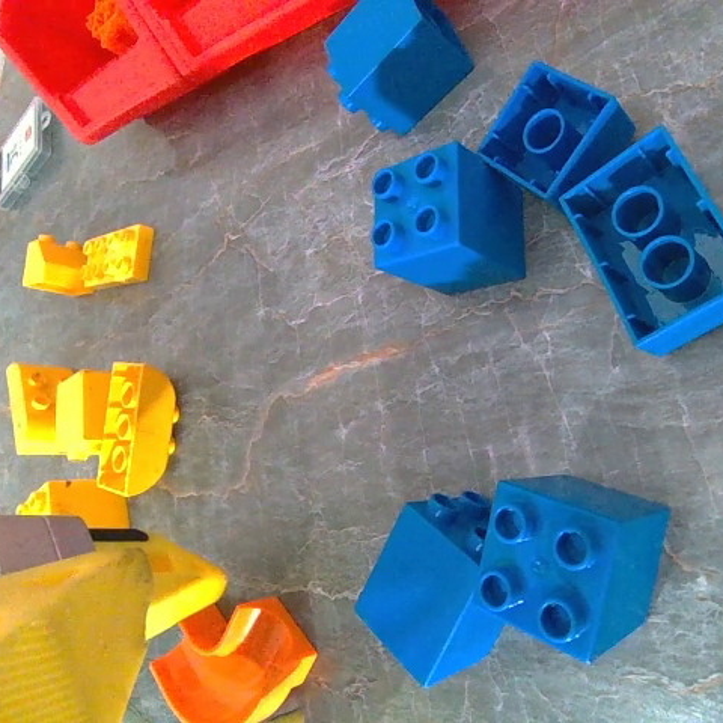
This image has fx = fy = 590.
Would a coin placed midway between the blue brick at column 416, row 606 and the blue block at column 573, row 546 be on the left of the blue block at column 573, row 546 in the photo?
Yes
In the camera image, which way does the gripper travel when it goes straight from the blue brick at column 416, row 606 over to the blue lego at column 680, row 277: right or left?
Right
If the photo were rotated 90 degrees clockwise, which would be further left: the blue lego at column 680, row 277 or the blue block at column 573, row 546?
The blue block
